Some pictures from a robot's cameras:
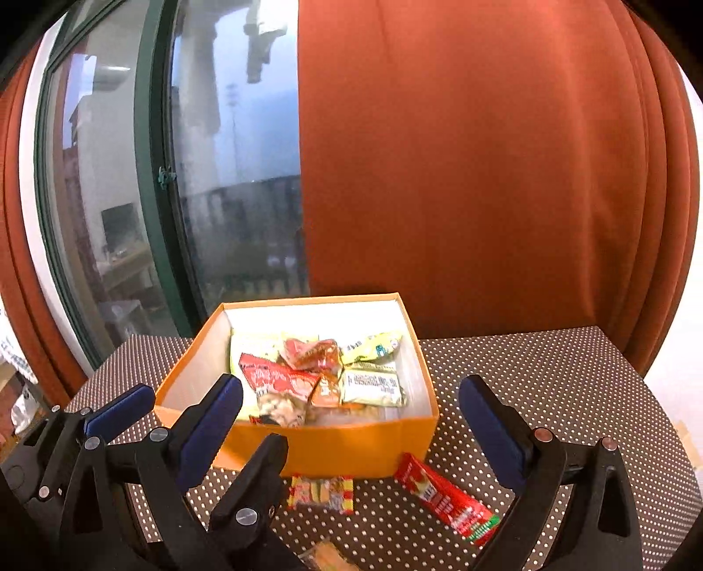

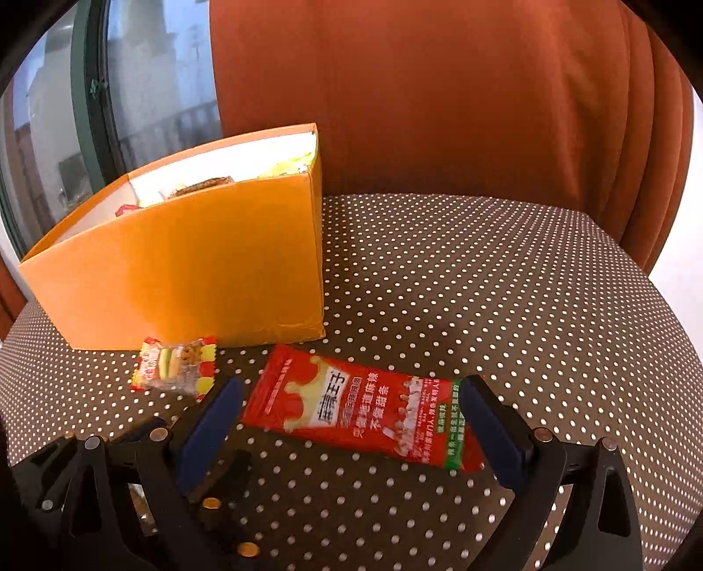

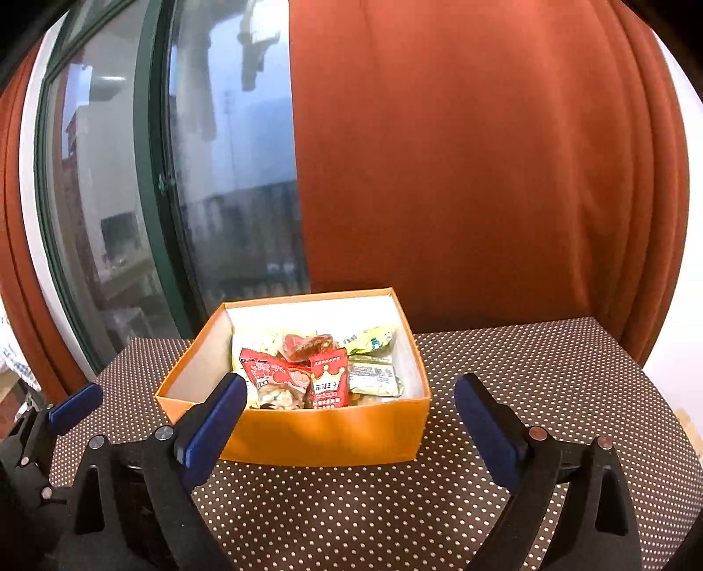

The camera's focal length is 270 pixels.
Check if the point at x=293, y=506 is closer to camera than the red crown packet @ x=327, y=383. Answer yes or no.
Yes
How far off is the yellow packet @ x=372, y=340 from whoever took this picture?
37.7 cm
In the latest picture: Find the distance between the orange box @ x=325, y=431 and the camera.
23.2 cm
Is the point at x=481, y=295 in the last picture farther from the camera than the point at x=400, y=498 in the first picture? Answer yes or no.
Yes
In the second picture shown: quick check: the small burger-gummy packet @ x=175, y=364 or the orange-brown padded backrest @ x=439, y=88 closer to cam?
The small burger-gummy packet
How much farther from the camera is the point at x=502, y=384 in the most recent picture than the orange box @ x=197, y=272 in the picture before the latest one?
21.8 cm
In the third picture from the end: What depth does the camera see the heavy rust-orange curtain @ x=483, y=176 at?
33.4 cm
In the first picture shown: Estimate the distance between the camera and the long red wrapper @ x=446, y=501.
18.4 cm
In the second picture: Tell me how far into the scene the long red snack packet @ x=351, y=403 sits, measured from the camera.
14.1 cm
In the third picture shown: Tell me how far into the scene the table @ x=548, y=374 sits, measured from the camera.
34.5 cm
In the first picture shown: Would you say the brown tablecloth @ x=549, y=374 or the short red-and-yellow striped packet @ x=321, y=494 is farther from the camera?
The brown tablecloth
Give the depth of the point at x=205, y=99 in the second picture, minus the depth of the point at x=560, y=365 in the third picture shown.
88.7 cm
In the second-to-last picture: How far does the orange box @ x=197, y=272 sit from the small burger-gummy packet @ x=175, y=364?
6.8 cm
